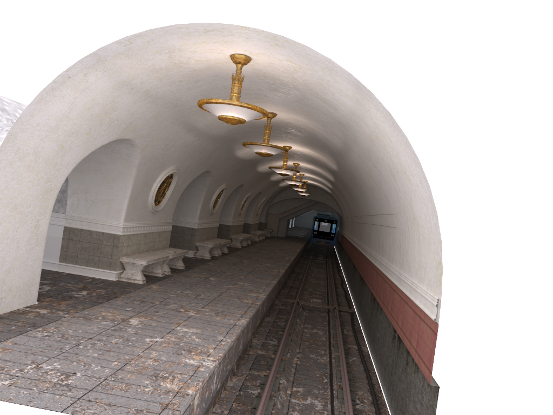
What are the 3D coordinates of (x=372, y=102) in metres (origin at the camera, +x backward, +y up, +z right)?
(-5.67, 1.24, 1.14)

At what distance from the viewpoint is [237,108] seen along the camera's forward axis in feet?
20.9

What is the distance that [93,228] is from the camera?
10195 millimetres

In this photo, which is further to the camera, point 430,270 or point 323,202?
point 323,202

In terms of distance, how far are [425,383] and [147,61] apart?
18.1 ft

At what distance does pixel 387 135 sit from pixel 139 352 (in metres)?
4.12

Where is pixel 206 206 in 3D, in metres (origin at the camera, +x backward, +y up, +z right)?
(-16.81, 0.03, -2.45)

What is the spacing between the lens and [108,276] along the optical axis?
10.1 m

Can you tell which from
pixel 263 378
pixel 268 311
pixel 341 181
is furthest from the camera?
pixel 341 181

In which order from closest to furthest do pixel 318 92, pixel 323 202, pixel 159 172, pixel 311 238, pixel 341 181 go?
pixel 318 92
pixel 159 172
pixel 341 181
pixel 323 202
pixel 311 238

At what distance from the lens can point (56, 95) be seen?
6.06 metres

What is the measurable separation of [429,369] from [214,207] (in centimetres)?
1341

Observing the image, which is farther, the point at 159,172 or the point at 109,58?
the point at 159,172

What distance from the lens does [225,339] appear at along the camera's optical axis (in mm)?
6915

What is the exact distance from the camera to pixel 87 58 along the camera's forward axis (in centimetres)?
577

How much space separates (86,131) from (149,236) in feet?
16.1

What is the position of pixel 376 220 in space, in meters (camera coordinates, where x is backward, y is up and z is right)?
(-11.72, -0.32, 2.44)

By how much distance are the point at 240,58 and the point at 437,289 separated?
3.96 metres

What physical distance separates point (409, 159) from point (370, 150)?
225 centimetres

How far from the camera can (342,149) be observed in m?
10.8

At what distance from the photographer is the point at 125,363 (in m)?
5.40

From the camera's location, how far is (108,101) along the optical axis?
23.2 ft

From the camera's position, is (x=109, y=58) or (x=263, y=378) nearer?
(x=109, y=58)
